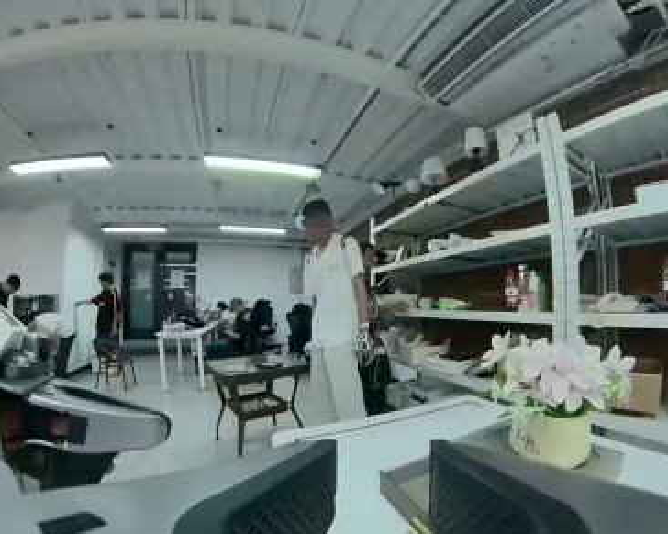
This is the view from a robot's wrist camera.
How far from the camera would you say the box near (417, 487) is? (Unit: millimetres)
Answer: 323 mm
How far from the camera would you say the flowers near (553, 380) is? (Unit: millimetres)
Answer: 254 mm
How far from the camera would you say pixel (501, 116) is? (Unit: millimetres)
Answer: 1848 mm
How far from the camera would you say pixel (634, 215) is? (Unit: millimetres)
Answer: 683 mm
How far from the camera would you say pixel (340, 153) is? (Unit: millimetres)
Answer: 3294 mm
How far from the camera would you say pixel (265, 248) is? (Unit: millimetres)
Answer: 6082 mm
